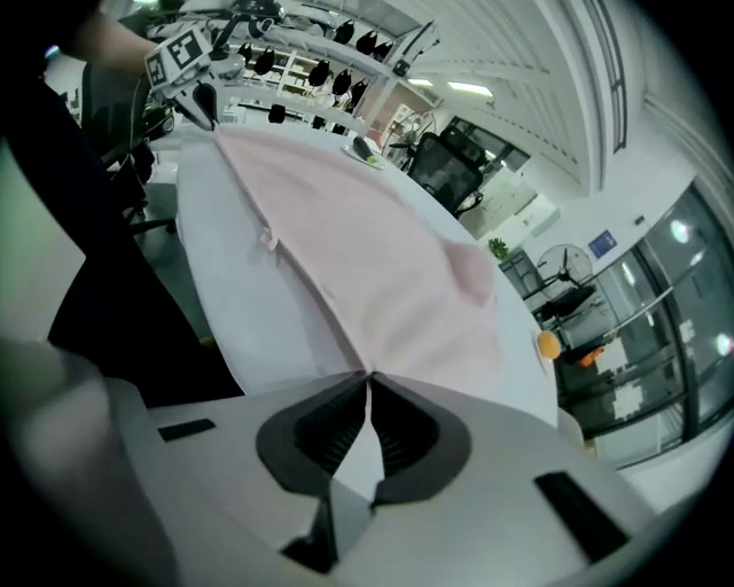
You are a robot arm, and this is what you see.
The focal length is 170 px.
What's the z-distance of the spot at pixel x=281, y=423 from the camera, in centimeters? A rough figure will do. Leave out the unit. 5
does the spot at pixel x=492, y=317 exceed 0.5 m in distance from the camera no
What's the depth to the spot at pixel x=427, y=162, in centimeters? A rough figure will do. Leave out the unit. 95
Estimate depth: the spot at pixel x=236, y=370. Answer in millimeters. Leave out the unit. 91
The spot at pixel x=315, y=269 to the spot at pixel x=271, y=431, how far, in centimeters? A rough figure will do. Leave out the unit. 13
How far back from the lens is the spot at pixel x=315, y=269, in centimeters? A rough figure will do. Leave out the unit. 16
